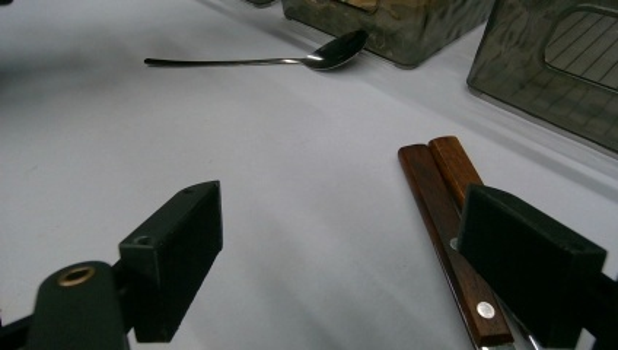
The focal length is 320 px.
The range from the camera to the spot at pixel (197, 16) is 322 millimetres.
From where the picture was taken, the spot at pixel (110, 222) is about 162 millimetres away.
The depth of the spot at pixel (560, 206) is 148 millimetres.
From the viewpoint of this photo, the spot at pixel (217, 331) is 122 millimetres away.
The whole spoon at (254, 61) lies at roughly 252 millimetres from the camera.
The picture puts the spot at pixel (53, 239) at a depth of 157 millimetres.
The range from the camera to the spot at pixel (38, 267) is 147 millimetres.
The spot at pixel (426, 226) sits 142 millimetres from the camera.
